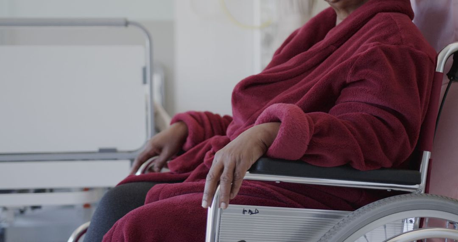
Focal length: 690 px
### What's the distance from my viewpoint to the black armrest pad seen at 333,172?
143.2cm.

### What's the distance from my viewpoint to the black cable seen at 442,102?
174.0cm.

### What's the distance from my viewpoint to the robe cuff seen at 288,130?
138.0cm.

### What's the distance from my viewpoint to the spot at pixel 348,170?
144.9cm.

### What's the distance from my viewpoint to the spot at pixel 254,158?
139.7cm.

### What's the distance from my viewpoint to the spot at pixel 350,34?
176.6cm.

